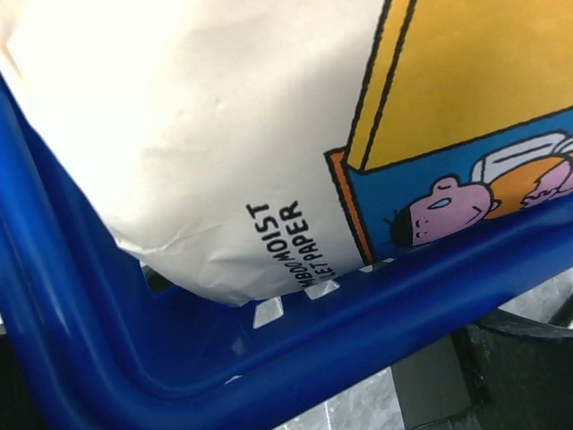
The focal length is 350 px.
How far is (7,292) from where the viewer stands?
2.40 inches

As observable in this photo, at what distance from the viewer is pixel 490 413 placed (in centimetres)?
6.4

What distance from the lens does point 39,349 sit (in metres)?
0.061

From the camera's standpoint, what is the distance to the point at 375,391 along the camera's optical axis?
0.260 metres

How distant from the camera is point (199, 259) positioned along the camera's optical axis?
0.230 feet

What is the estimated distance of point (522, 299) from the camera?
28.8 centimetres

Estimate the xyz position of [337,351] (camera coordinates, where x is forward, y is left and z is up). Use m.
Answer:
(0.073, -0.009, -0.029)

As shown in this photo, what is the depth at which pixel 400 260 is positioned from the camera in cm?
8.2

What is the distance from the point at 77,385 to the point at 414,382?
0.267 ft

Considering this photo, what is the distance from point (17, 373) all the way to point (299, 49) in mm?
69

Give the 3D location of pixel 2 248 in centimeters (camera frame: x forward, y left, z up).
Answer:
(6.1, 5.2, -0.6)

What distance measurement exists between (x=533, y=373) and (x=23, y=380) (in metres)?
0.081

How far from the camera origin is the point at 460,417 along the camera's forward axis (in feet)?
0.237

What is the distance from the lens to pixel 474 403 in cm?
6.5

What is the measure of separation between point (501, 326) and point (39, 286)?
8.8 cm

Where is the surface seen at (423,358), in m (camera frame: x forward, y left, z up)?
(0.090, -0.034, -0.038)
